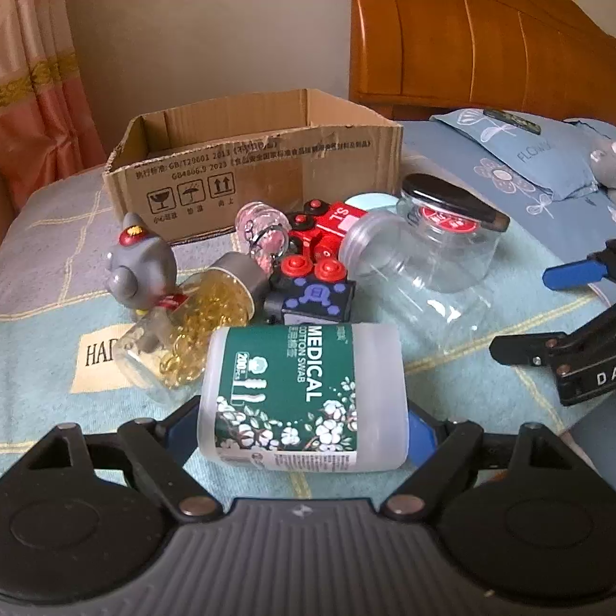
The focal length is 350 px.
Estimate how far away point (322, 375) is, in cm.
13.3
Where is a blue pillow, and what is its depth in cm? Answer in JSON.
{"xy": [533, 147], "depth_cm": 61.6}
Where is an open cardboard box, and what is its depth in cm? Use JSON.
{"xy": [254, 161], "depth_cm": 25.2}
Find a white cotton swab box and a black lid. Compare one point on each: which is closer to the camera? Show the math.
White cotton swab box: pixel (301, 398), depth: about 12.8 cm
Black lid: pixel (448, 196), depth: about 23.0 cm
Comparison: 12.8 < 23.0
Closer: white cotton swab box
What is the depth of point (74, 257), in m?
0.276
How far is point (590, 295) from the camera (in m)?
0.230
